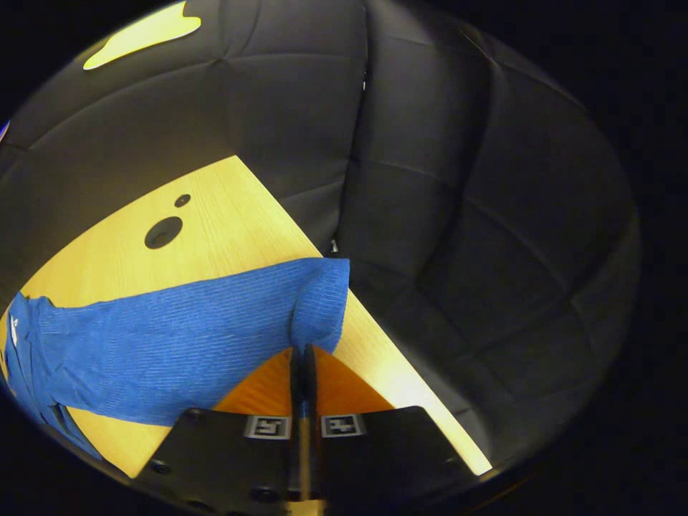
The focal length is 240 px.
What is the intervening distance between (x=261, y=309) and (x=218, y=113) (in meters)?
0.33

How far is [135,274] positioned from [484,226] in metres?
0.58

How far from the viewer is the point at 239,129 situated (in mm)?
295

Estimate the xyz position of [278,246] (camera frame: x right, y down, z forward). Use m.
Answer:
(-0.059, -0.012, 0.202)

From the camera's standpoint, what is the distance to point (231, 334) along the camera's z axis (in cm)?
14.3

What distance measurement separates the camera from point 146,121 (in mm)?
174

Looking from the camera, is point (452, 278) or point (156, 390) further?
point (452, 278)

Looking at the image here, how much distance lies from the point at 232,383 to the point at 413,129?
1.681 ft

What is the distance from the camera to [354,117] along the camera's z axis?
0.41m

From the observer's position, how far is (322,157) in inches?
17.88

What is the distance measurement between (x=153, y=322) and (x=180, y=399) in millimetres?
79

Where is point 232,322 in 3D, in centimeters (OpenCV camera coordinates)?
(-8.0, 5.4, 14.9)

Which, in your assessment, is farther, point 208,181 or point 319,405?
point 208,181

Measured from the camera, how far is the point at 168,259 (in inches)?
7.17

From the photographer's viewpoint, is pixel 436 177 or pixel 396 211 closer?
pixel 436 177

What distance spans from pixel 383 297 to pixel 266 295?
670 millimetres

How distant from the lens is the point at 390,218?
0.56 meters

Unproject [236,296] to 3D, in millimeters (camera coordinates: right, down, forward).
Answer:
(-82, 34, 162)

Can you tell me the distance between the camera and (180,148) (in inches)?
9.94

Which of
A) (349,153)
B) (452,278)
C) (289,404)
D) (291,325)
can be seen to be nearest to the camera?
(289,404)

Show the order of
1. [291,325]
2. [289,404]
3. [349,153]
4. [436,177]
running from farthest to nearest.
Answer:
[349,153] → [436,177] → [291,325] → [289,404]

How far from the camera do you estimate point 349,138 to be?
1.490 feet

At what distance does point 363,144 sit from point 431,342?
0.70 metres
